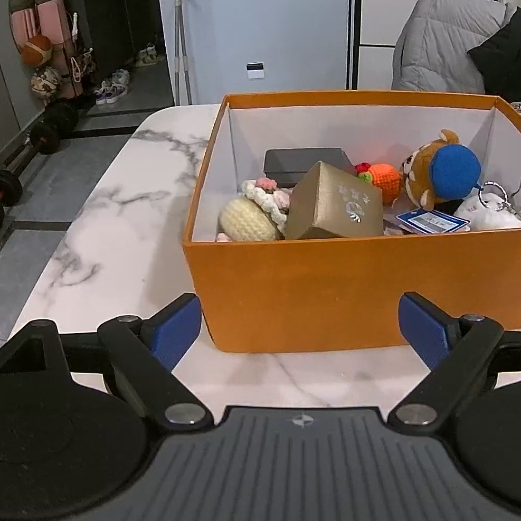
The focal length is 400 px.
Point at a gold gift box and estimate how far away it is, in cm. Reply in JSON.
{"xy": [335, 202], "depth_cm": 26.5}
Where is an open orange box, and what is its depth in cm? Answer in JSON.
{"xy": [386, 284], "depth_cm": 23.1}
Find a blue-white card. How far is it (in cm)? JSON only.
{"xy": [432, 219], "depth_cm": 31.6}
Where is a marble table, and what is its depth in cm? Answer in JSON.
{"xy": [101, 221], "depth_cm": 40.3}
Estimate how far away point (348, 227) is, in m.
0.26
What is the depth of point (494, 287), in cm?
24.3
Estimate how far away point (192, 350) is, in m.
0.28
